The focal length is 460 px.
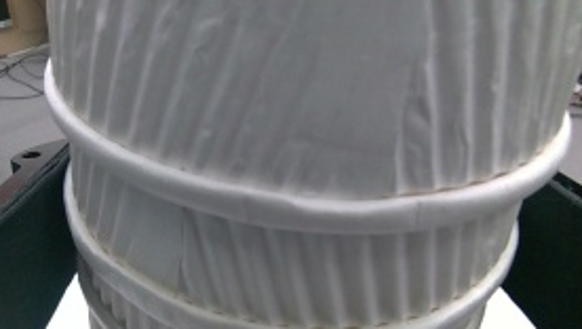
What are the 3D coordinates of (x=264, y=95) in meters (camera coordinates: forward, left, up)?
(0.042, 0.003, 0.006)

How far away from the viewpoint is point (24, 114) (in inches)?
73.47

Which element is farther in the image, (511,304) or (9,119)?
(9,119)

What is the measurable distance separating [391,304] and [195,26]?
0.124 feet

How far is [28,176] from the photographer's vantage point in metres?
0.074

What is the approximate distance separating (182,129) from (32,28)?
297.9 cm

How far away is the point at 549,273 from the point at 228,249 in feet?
0.203

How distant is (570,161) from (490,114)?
7.362ft

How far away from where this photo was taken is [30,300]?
0.070 meters

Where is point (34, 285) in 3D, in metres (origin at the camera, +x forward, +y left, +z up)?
(0.072, 0.043, -0.020)

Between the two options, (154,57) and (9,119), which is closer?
(154,57)

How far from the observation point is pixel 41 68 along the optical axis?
229.7 cm

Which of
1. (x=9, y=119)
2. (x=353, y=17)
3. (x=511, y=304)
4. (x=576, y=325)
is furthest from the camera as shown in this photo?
(x=9, y=119)

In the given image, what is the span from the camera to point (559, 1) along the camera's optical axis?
0.045 metres

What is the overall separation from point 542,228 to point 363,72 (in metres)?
0.061

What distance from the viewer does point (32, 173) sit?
0.246 ft

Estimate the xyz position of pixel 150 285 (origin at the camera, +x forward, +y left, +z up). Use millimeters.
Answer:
(55, 17, -15)

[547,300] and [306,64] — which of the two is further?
[547,300]

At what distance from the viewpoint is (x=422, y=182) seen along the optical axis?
0.048 metres

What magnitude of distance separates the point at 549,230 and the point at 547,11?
51 mm

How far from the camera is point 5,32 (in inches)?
93.20

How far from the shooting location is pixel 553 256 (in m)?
0.083

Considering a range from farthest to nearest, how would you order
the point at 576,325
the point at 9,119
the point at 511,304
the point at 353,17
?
the point at 9,119 → the point at 511,304 → the point at 576,325 → the point at 353,17
